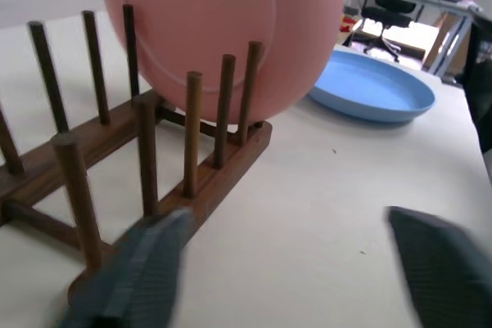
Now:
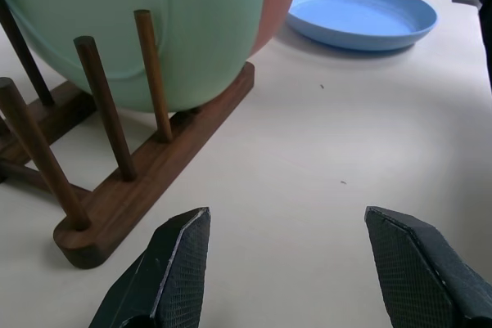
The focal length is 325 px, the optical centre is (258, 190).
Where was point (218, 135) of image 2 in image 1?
[236, 191]
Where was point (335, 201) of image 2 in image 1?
[356, 272]
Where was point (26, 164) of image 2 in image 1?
[35, 206]
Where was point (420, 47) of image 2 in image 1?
[418, 122]
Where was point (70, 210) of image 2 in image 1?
[96, 269]
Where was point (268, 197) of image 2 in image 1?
[290, 263]
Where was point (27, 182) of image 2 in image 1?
[36, 227]
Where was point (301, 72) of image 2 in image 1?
[313, 135]
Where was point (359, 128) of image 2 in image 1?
[372, 196]
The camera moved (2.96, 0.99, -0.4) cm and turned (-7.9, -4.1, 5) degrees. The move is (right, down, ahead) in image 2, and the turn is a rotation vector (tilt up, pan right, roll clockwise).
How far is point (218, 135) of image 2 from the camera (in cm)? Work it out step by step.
Match in image 1: (236, 191)
Lens distortion: small
With the camera's turn undone = (236, 191) rotated by (7.9, 4.1, -5) degrees = (257, 147)
Shift in x = 257 − 218 = 39 px
Pixels from centre = 257 − 258 = -1 px
Depth = (focal length × move right − pixels from centre × move ahead) ÷ shift = (325 × 2.96 − (-1) × (-0.4)) ÷ 39 = (962 − 0.4) ÷ 39 = 961.6 ÷ 39 = 24.7 cm
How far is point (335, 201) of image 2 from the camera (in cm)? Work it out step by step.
Match in image 1: (356, 272)
Lens distortion: small
With the camera's turn undone = (356, 272) rotated by (7.9, 4.1, -5) degrees = (384, 217)
Shift in x = 384 − 335 = 49 px
Pixels from centre = 384 − 258 = 126 px
Depth = (focal length × move right − pixels from centre × move ahead) ÷ shift = (325 × 2.96 − 126 × (-0.4)) ÷ 49 = (962 − (-50.4)) ÷ 49 = 1012.4 ÷ 49 = 20.7 cm
